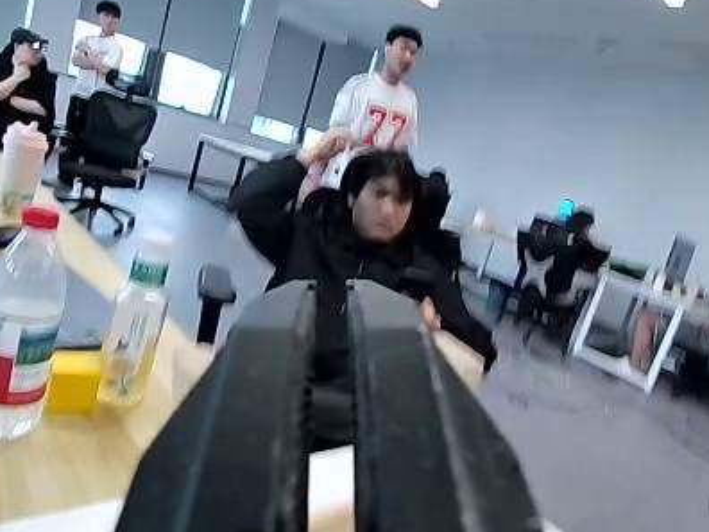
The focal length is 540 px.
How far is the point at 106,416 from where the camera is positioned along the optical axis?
57.9 centimetres

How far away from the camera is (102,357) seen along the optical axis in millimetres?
593

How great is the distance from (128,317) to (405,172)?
71.6 centimetres

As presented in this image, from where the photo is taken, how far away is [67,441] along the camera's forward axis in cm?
52.7

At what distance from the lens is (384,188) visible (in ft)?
3.721

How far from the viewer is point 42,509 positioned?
43.7 centimetres

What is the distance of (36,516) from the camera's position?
0.415m

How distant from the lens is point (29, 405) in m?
0.505

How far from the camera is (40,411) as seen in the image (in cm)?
52.3

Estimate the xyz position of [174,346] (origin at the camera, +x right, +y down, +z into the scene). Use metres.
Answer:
(-0.259, 0.116, 0.768)

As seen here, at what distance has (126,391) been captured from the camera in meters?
0.602

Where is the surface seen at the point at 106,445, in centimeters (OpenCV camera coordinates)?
(-25.0, 18.0, 53.9)

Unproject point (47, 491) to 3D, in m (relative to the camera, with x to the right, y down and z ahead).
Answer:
(-0.263, 0.193, 0.458)
